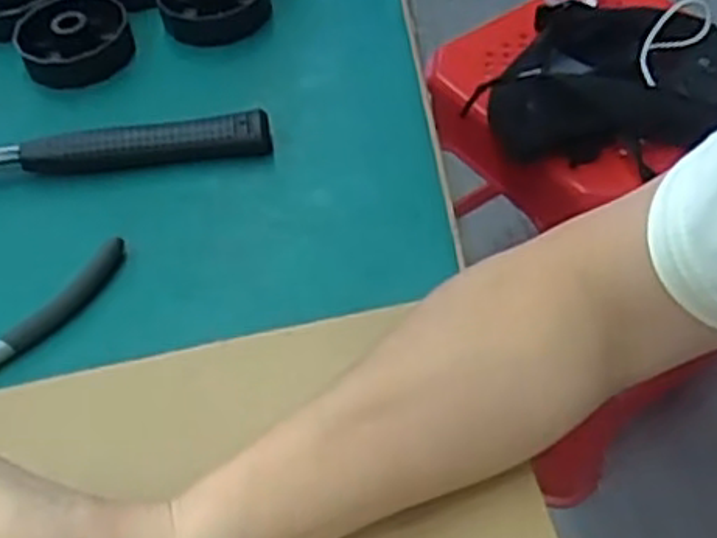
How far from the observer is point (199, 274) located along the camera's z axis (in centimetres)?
45.2

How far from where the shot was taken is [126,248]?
46.5cm

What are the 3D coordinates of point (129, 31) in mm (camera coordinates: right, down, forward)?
(-140, -145, 566)

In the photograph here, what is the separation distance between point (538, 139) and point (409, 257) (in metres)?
0.375

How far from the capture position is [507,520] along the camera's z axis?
357 mm

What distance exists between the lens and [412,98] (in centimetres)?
54.4

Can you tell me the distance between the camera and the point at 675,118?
79.0 cm

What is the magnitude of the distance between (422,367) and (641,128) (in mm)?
527

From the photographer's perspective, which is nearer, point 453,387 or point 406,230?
point 453,387

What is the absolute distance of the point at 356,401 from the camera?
33.4 centimetres

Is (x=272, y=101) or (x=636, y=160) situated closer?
(x=272, y=101)

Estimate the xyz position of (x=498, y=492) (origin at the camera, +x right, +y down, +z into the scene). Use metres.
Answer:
(0.055, 0.088, 0.364)

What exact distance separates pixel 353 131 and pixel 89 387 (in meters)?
0.203

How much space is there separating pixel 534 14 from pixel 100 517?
2.488 ft

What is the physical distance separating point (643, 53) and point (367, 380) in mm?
596

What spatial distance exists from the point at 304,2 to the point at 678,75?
0.390 m

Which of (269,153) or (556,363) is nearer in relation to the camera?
(556,363)

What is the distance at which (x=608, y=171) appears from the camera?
0.804 m

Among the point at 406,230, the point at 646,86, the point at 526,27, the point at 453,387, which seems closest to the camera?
the point at 453,387

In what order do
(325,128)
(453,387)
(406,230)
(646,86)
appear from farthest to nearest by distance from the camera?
(646,86), (325,128), (406,230), (453,387)

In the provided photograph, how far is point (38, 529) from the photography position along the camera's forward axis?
27.6cm

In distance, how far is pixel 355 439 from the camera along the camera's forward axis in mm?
327

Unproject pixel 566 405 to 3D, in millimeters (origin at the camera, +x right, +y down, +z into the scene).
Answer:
(81, 53, 357)
